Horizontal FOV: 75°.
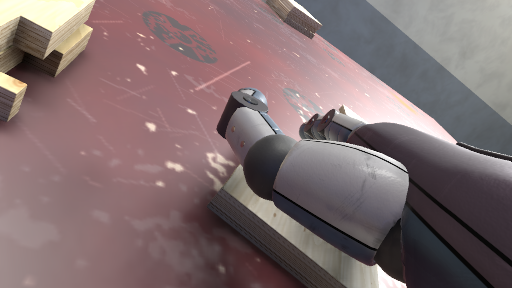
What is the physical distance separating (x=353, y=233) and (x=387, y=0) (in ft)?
6.317

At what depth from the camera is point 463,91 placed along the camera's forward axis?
2.112 metres

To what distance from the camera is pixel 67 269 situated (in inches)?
3.38

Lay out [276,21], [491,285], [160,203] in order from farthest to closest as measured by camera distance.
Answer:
[276,21] → [160,203] → [491,285]

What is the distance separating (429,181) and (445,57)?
2227 mm

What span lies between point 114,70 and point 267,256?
11.6cm

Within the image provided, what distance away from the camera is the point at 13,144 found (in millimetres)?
103

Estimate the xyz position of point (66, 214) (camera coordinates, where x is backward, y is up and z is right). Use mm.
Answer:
(-97, -20, -54)

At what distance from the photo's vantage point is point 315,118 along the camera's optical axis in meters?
0.174

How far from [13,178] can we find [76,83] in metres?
0.060

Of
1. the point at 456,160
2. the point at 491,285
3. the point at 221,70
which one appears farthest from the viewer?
the point at 221,70

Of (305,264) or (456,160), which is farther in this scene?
(305,264)

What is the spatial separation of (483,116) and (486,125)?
9.4cm

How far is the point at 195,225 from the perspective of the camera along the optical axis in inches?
4.86

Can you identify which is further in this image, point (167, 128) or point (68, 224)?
point (167, 128)

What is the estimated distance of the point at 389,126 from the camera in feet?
0.343

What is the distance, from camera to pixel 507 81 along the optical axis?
2108 mm

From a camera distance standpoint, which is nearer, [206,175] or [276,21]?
[206,175]

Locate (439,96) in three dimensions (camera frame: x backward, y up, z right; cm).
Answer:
(-211.2, 29.8, 115.1)

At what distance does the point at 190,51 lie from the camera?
249 mm

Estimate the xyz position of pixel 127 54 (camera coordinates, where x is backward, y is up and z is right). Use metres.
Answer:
(-0.188, 0.050, -0.072)

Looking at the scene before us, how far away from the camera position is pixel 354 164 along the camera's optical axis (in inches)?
3.05
